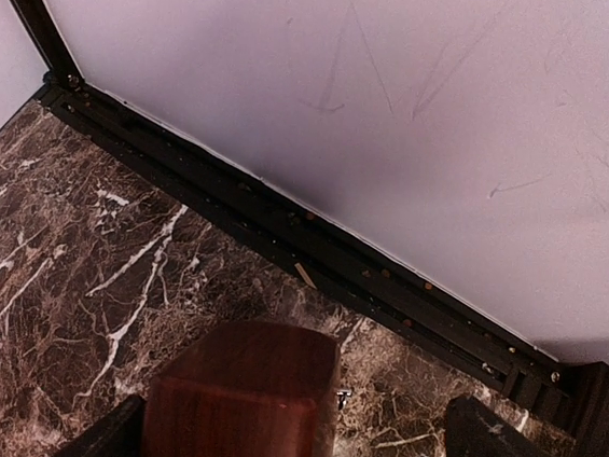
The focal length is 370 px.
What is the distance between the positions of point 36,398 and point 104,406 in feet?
0.23

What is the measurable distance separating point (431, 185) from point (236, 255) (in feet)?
0.52

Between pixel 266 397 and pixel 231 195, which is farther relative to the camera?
pixel 231 195

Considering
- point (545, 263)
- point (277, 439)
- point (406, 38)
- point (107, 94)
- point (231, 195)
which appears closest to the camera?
point (277, 439)

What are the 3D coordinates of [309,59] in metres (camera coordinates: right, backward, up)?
(0.003, -0.205, 0.100)

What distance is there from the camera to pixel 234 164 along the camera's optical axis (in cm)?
38.1

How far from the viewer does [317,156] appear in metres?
0.29

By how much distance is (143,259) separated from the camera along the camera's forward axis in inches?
11.38

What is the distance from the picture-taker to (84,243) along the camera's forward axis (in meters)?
0.29

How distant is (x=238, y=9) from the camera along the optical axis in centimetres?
19.8

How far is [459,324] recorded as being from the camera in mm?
298

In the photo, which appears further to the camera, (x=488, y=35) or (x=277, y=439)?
(x=488, y=35)

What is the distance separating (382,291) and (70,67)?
48.9 cm

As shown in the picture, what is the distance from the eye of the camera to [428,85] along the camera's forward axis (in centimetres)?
17.2

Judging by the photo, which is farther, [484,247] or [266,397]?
[484,247]

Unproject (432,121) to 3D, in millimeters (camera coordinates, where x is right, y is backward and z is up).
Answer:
(71, -190, 59)

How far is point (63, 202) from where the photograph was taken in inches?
12.14

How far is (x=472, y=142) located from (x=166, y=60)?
0.26 m

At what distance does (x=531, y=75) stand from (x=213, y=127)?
28.8cm

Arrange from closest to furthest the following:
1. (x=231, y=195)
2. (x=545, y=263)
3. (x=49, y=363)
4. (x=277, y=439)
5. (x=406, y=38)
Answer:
(x=277, y=439), (x=406, y=38), (x=545, y=263), (x=49, y=363), (x=231, y=195)

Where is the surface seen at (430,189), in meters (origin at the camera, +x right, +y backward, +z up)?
(0.084, -0.236, 0.026)

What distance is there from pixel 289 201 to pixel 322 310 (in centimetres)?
12.4

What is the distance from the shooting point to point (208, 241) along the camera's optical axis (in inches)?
11.71
